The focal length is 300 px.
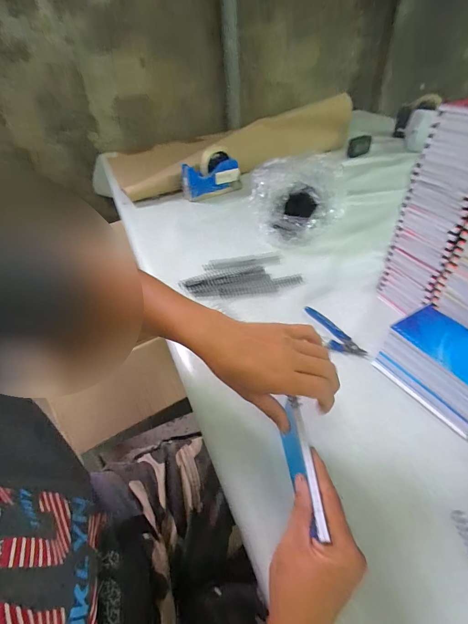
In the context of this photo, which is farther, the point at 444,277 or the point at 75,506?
the point at 444,277

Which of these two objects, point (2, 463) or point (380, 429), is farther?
point (380, 429)

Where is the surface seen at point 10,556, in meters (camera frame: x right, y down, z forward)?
(-0.143, 0.157, 0.192)

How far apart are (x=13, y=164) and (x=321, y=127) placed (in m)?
1.109

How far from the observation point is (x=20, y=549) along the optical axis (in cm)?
19.7

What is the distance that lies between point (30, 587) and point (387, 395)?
0.395 meters

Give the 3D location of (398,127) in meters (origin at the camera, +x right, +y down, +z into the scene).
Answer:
(0.612, -0.683, 1.113)

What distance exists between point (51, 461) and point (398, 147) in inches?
51.21

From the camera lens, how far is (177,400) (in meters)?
0.614

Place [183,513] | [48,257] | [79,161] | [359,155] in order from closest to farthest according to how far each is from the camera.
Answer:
[183,513] < [359,155] < [79,161] < [48,257]

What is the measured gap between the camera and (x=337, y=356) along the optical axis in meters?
0.437

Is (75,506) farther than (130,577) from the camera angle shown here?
No

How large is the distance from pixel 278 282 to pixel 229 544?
0.419m

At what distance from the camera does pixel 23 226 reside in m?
1.304

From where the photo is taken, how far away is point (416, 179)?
1.299ft

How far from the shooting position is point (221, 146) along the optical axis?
34.97 inches

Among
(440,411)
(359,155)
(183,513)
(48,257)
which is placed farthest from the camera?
(48,257)

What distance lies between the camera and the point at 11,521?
0.647ft

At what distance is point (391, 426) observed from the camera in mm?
367

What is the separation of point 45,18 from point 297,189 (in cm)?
104.8

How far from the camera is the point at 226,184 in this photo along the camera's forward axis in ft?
2.755

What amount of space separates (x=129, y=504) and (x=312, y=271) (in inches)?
18.95

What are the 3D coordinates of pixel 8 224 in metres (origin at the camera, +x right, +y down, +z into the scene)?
(-0.962, -0.375, 1.279)
